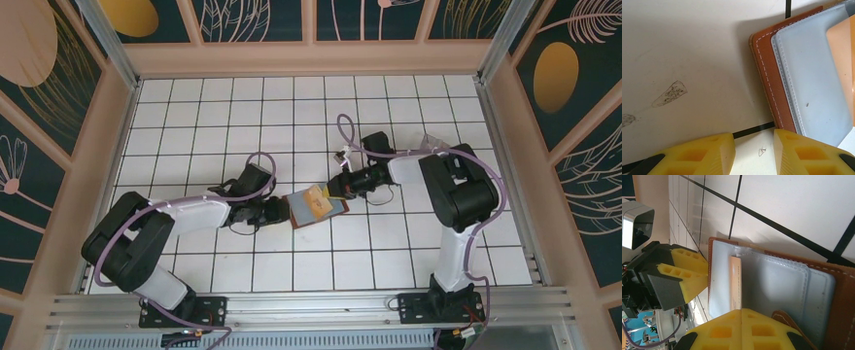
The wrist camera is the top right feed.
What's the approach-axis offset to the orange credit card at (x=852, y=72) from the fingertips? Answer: 0.029 m
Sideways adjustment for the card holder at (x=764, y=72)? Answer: right 0.006 m
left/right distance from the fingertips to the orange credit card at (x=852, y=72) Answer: right 0.067 m
